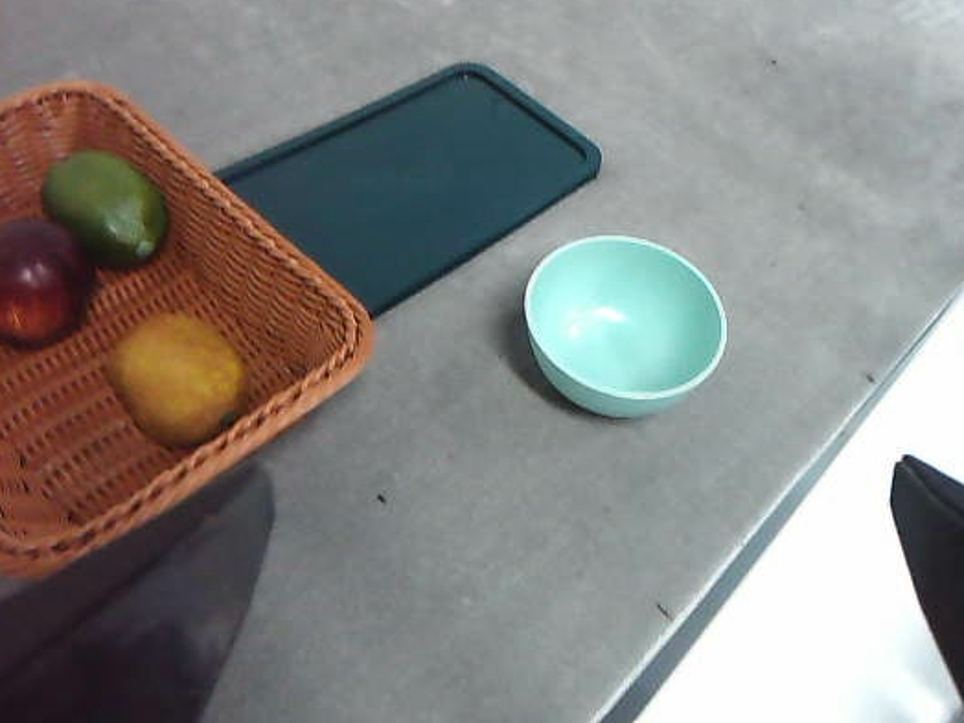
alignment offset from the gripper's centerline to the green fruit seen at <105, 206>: 27 centimetres to the left, then 5 centimetres down
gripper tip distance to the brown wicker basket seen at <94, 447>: 40 centimetres
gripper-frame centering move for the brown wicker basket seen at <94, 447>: 25 centimetres to the left, then 16 centimetres down
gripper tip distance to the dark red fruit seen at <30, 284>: 42 centimetres
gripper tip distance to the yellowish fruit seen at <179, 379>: 35 centimetres
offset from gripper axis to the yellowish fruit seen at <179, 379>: 20 centimetres to the left, then 12 centimetres down
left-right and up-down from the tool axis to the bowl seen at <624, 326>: 2 centimetres to the right, then 14 centimetres down
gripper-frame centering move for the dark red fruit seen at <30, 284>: 28 centimetres to the left, then 8 centimetres down
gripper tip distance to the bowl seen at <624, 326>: 41 centimetres
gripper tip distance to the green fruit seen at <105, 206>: 44 centimetres
